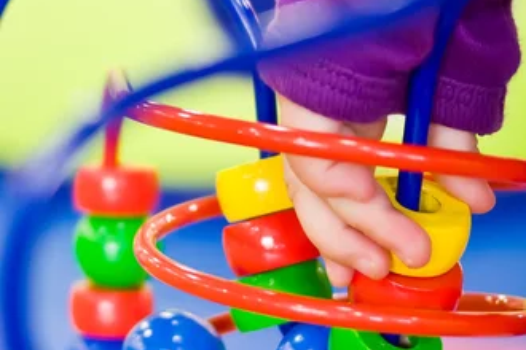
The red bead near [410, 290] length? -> I make the red bead near [410, 290] about 29 mm.
